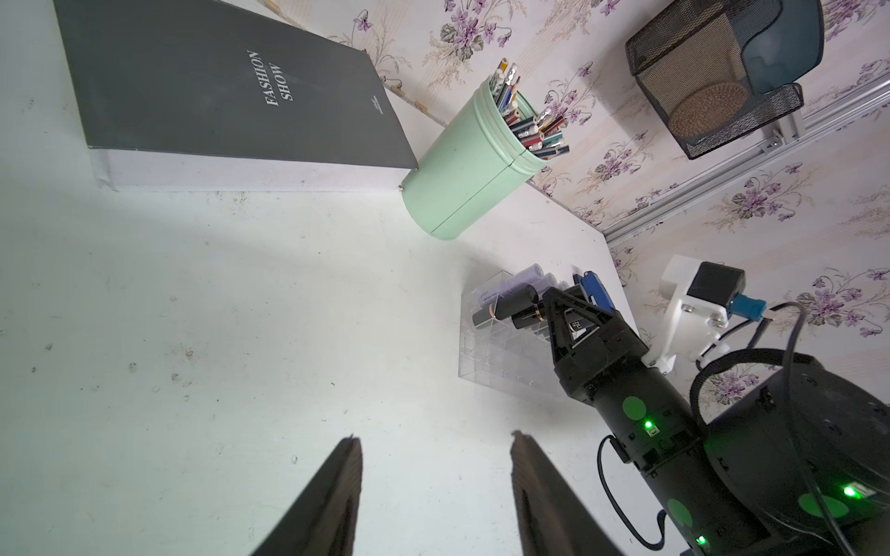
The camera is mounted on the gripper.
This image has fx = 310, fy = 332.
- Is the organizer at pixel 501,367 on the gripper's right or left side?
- Right
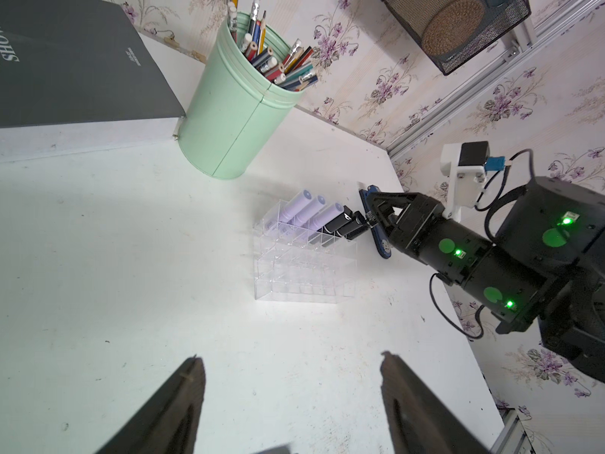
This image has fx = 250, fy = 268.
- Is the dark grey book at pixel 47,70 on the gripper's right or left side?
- Left
